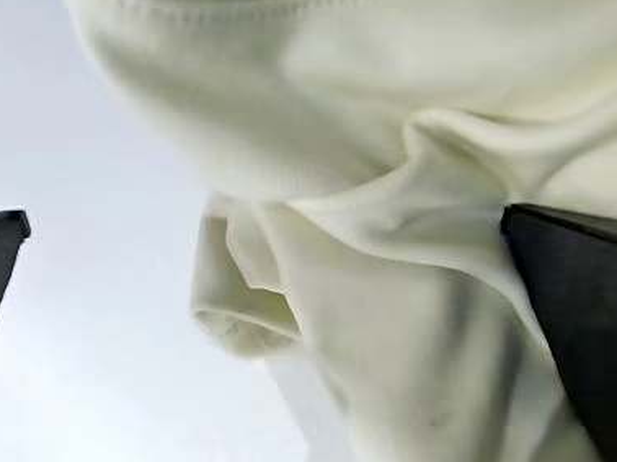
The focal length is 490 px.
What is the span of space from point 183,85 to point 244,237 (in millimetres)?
37

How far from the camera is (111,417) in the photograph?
15.3 cm

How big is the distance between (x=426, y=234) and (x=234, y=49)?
0.158 ft

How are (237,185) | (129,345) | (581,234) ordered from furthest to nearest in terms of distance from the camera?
1. (129,345)
2. (237,185)
3. (581,234)

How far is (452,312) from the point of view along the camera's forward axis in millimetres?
91

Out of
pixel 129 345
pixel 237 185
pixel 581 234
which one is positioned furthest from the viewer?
pixel 129 345

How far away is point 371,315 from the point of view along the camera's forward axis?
9.5 cm

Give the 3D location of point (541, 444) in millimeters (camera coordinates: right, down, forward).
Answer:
(38, 35, 83)

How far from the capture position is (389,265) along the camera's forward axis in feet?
0.32

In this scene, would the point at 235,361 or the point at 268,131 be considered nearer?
the point at 268,131

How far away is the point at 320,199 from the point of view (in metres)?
0.10

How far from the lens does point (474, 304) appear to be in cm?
9.1

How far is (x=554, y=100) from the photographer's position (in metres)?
0.09

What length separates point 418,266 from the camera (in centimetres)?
9.5

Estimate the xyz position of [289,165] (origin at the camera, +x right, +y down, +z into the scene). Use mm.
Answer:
(-4, -12, 93)

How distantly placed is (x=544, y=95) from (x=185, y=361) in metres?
0.11

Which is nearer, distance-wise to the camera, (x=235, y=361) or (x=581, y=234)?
(x=581, y=234)

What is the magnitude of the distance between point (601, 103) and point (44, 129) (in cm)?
24.1

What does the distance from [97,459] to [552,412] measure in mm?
129

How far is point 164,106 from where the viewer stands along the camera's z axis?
0.279ft

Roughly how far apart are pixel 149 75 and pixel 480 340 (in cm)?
7.4

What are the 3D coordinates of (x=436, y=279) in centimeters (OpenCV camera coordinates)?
(2.4, 0.9, 9.3)

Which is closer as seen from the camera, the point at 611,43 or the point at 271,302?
the point at 611,43
